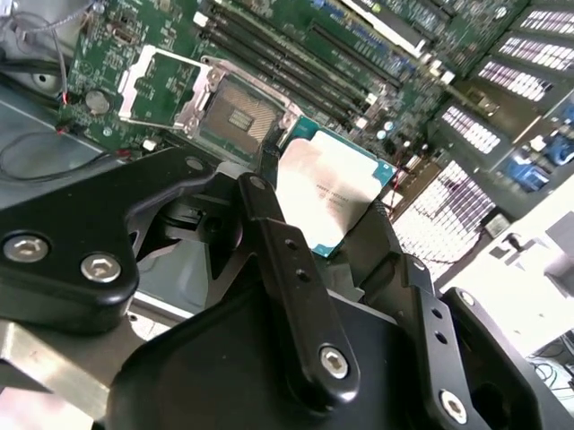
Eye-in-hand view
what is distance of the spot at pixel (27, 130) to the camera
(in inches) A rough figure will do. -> Somewhere near 12 in.
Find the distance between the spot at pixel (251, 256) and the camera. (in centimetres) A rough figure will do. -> Its depth is about 9 cm.
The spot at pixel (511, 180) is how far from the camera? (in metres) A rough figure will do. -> I'd estimate 0.21 m.
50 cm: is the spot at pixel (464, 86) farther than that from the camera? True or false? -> False.
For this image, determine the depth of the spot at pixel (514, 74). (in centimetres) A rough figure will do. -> Maybe 24 cm.
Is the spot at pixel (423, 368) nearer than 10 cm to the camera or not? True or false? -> True.
